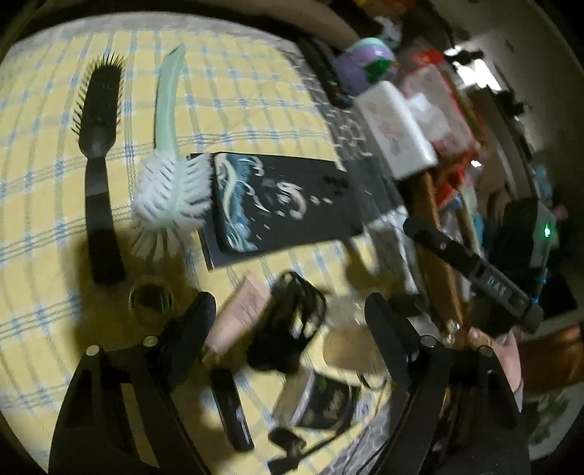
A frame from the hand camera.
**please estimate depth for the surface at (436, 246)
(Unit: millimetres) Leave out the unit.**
153

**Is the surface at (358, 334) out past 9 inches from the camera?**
No.

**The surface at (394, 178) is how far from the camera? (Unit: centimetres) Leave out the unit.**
34

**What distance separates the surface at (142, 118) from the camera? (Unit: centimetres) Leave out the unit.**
14

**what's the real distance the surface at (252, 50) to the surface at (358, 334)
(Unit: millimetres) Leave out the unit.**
371

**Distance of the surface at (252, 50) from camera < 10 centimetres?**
No.

